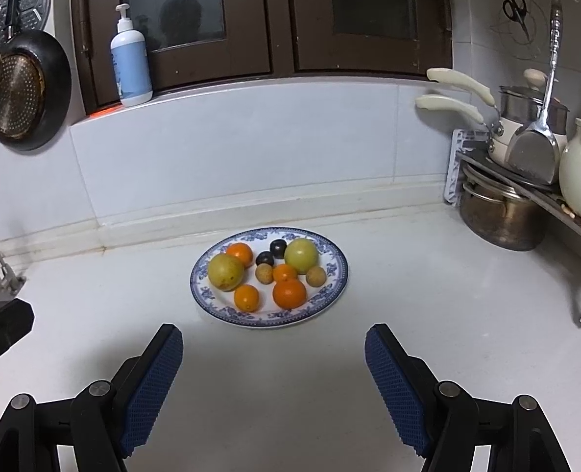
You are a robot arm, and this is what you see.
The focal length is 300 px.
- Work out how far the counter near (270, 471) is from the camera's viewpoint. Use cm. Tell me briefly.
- The counter near (270, 471) sits about 19.3 centimetres away.
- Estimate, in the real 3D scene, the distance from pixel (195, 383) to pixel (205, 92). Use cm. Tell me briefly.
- Just about 40.9 centimetres.
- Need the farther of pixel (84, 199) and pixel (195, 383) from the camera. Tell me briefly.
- Pixel (84, 199), I'd say.
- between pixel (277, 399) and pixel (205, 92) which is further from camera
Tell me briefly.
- Pixel (205, 92) is further away.
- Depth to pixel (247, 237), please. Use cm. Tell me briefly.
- It's roughly 49.0 centimetres from the lens.
